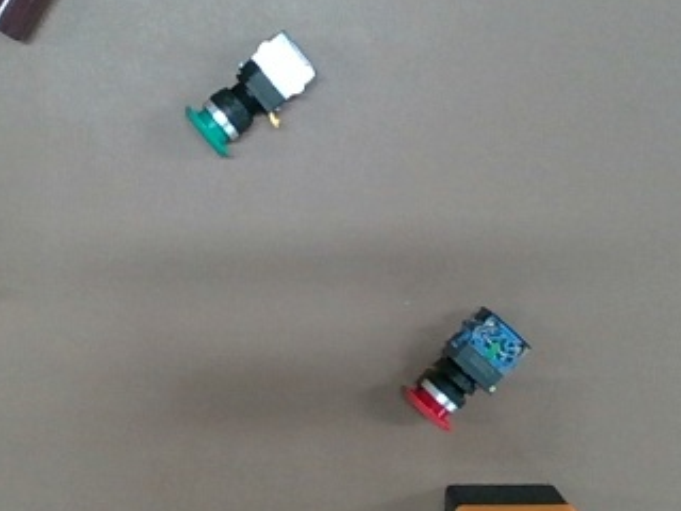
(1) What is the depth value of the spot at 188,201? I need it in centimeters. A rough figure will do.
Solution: about 52 cm
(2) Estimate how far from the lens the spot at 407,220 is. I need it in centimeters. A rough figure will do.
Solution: about 54 cm
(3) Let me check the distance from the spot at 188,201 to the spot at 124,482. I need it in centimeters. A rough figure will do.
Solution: about 20 cm
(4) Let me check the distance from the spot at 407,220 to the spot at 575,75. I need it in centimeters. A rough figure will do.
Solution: about 14 cm
